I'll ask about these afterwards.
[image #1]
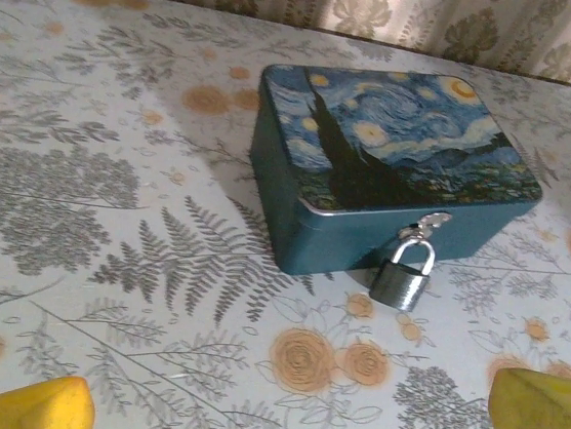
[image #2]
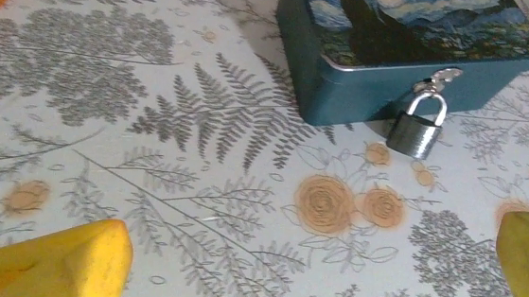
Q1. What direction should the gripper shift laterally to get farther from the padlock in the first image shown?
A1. left

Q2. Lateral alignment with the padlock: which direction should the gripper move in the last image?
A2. right

